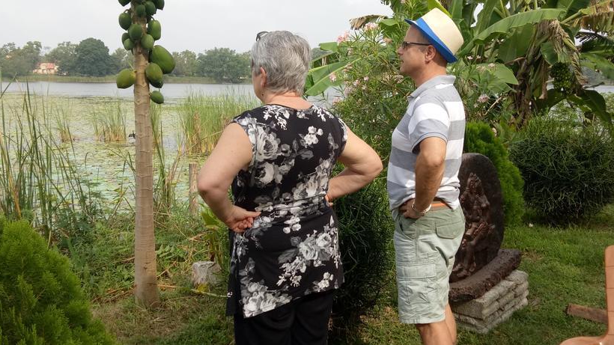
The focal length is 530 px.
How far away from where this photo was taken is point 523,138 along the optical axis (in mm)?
7799

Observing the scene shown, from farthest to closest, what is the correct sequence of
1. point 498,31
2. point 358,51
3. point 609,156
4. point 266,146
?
1. point 498,31
2. point 609,156
3. point 358,51
4. point 266,146

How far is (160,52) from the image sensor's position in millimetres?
3424

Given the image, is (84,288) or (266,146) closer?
(266,146)

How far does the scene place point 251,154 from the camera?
1877 mm

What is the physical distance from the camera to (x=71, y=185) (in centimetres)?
503

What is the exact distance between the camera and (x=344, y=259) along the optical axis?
10.3ft

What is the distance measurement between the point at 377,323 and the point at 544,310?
149 cm

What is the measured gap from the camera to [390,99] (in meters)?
5.24

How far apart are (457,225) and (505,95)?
8.36 meters

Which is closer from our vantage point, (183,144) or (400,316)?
(400,316)

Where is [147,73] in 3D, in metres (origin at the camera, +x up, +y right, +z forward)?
(0.64, -1.03, 3.41)

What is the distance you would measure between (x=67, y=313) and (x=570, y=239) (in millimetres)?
6122

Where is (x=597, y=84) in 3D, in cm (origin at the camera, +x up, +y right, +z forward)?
(197, 654, 1205)

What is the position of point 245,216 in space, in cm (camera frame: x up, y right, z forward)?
(-17, -23, 200)

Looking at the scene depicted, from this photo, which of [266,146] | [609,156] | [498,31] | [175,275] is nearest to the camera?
[266,146]

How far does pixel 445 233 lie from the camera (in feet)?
8.69

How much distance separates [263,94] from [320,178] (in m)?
0.40

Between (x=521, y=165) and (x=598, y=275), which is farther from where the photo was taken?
(x=521, y=165)

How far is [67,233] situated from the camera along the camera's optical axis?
489 cm

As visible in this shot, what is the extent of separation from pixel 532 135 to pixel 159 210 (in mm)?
5201

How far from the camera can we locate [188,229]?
5280 millimetres

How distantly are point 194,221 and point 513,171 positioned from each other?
372 cm
